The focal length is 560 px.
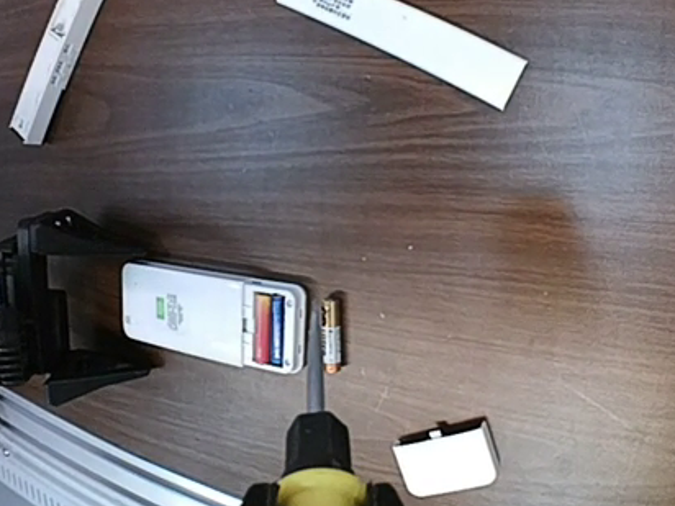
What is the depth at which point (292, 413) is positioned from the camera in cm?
34.3

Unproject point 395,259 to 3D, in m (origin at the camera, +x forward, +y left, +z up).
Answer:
(0.304, -0.032, -0.004)

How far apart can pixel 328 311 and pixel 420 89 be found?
133 millimetres

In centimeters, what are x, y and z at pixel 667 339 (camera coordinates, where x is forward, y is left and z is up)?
(24.9, -16.9, -4.7)

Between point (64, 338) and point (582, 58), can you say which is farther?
point (64, 338)

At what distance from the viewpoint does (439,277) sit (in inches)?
11.63

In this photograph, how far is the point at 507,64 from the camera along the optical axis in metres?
0.263

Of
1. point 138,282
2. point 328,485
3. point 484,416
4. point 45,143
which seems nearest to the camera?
point 328,485

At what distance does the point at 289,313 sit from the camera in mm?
320

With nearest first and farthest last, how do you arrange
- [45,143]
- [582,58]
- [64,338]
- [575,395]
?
[582,58] → [575,395] → [64,338] → [45,143]

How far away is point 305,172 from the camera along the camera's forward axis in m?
0.320

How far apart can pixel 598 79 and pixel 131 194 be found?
310 millimetres

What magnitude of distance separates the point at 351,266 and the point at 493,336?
0.089 metres

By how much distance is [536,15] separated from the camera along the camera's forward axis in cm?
25.6

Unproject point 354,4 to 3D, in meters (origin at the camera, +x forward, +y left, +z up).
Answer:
(0.290, -0.011, 0.139)

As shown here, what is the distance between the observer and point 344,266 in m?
0.317

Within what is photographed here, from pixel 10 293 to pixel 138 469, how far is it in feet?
0.590

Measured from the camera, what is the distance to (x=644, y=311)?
0.830 feet

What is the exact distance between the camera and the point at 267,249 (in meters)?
0.336

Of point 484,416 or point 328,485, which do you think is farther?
point 484,416

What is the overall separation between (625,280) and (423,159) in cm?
12.4

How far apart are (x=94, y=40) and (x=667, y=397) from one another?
17.84 inches
